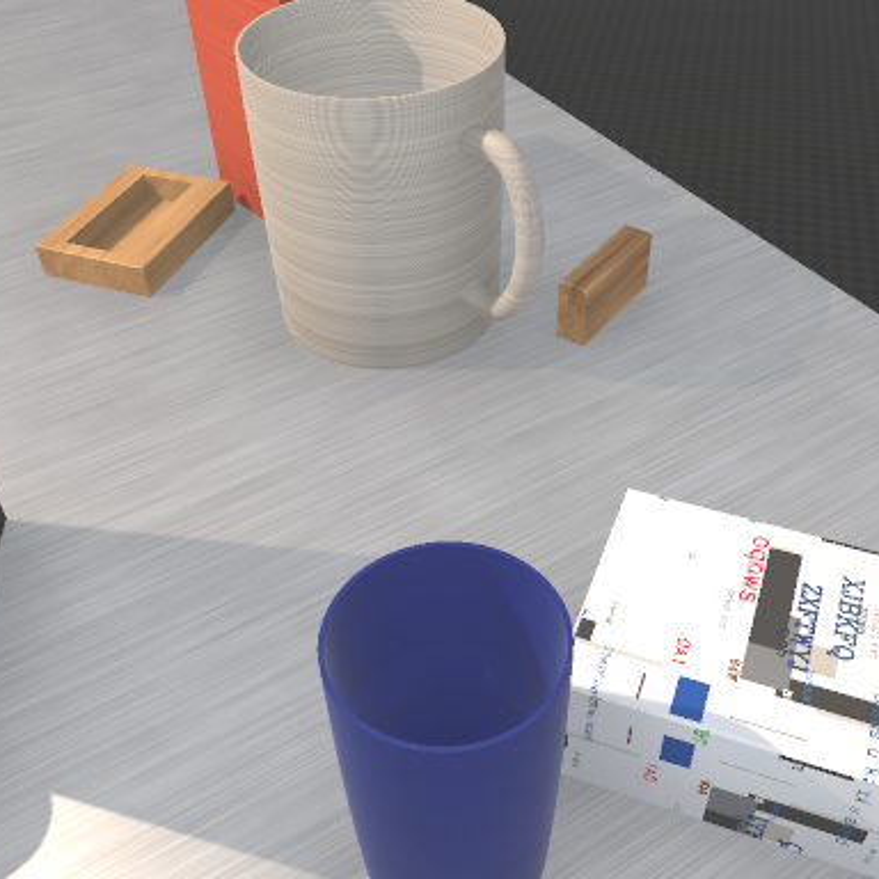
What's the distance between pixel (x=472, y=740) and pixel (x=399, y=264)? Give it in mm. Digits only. 176
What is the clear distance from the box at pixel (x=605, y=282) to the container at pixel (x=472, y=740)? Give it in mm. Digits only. 186
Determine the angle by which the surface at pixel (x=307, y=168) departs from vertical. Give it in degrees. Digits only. 0
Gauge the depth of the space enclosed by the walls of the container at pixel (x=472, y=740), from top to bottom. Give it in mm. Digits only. 86
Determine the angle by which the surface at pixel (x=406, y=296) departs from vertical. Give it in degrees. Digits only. 1
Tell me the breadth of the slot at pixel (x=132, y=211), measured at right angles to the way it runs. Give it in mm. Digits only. 27
